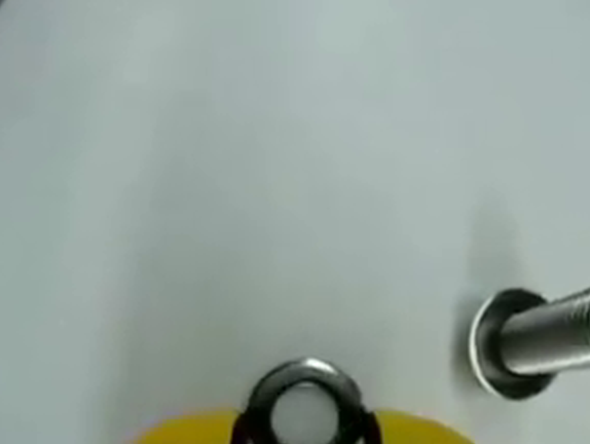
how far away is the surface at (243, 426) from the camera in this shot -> 0.10 meters
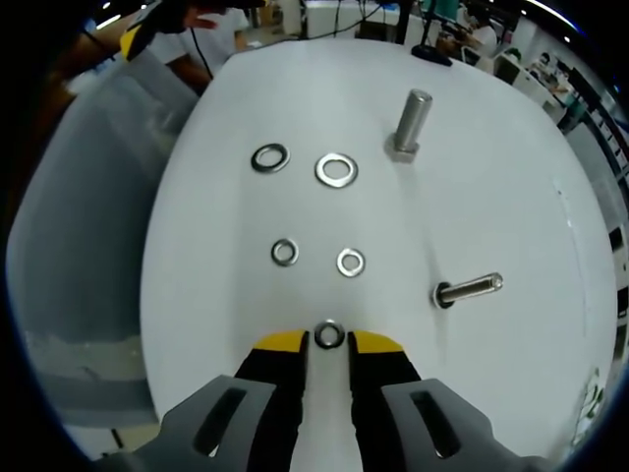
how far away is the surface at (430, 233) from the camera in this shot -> 0.14 meters
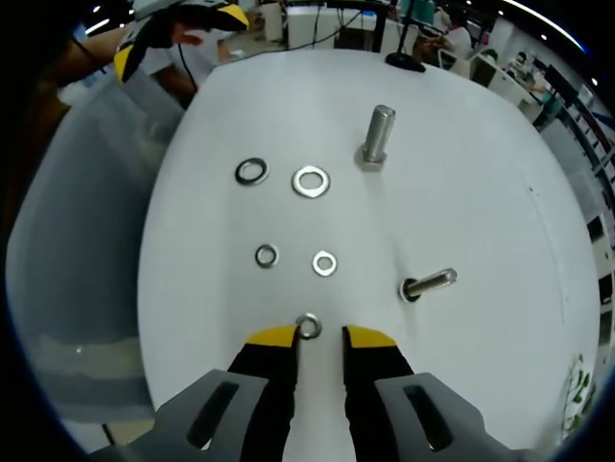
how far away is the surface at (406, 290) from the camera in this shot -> 0.14 meters
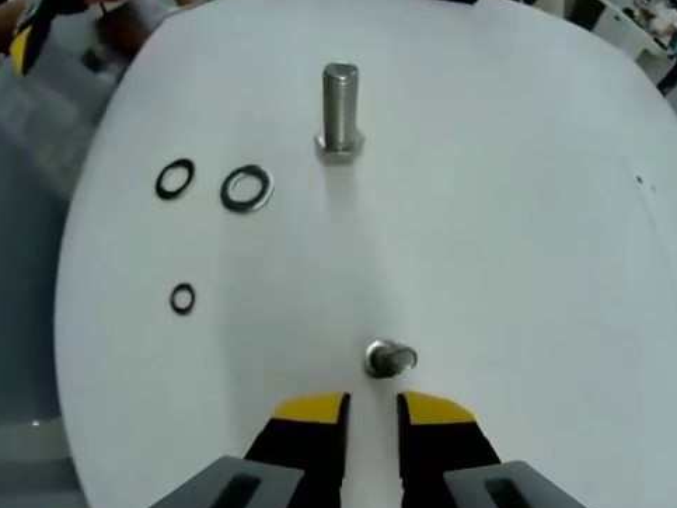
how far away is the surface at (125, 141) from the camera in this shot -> 0.21 meters
